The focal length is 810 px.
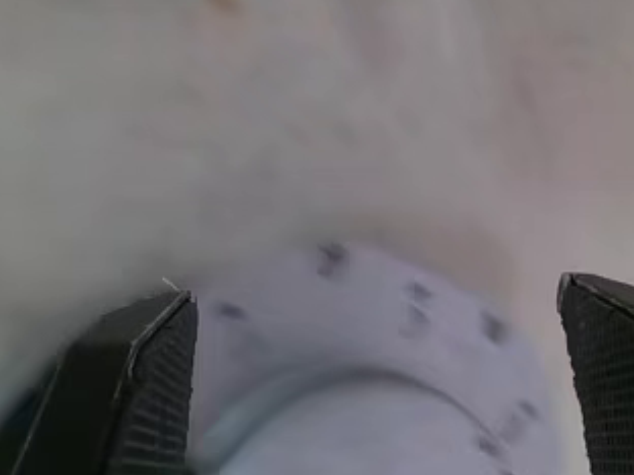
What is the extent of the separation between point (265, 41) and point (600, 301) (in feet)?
0.289

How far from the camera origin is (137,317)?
8.5cm

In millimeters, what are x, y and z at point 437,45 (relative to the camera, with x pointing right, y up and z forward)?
(27, 42, 178)

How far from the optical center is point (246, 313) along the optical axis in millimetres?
139

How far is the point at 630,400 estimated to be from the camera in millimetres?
82

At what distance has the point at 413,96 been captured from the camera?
17.3cm

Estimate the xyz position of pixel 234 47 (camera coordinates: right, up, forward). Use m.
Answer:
(-0.015, 0.035, 0.150)

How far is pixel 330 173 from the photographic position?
159 millimetres

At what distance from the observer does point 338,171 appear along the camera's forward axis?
0.160 meters

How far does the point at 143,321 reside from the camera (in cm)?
8.2

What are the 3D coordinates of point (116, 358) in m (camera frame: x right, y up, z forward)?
(-0.018, -0.011, 0.073)

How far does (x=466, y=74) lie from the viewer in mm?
182

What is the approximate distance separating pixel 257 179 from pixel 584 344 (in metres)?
0.073

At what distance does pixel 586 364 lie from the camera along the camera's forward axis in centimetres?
9.6
